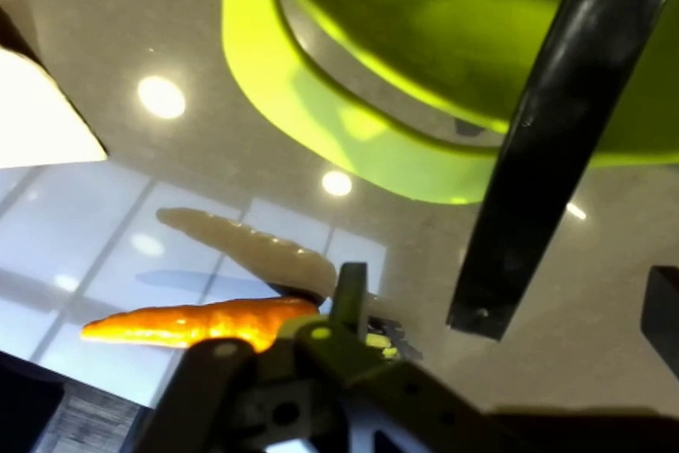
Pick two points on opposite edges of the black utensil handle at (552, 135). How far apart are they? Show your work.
True size ≈ 1.8 cm
Endpoints: (514, 118), (592, 154)
Size in the image = √((592 - 514)² + (154 - 118)²) = 86 px
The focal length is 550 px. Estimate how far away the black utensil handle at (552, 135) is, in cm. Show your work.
Distance from the camera = focal length · true size / size in the image = 550 · 1.8 / 86 = 11.5 cm
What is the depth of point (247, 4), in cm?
12.8
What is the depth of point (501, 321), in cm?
14.6
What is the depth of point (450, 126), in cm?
24.8
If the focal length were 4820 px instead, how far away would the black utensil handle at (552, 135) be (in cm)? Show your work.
Distance from the camera = focal length · true size / size in the image = 4820 · 1.8 / 86 = 100.9 cm
